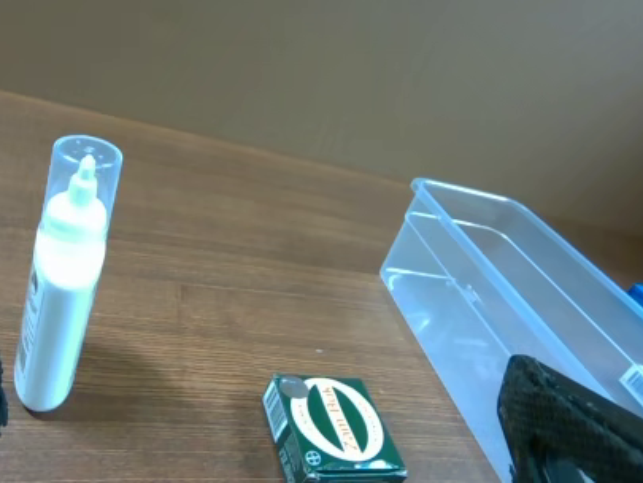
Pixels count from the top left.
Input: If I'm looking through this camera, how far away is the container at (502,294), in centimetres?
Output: 34 centimetres
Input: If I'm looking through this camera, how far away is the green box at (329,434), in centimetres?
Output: 28 centimetres
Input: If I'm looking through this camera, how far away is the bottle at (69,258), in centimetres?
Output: 22 centimetres
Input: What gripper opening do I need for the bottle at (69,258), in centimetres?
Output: 3 centimetres
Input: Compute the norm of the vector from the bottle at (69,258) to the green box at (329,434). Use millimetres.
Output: 167 millimetres
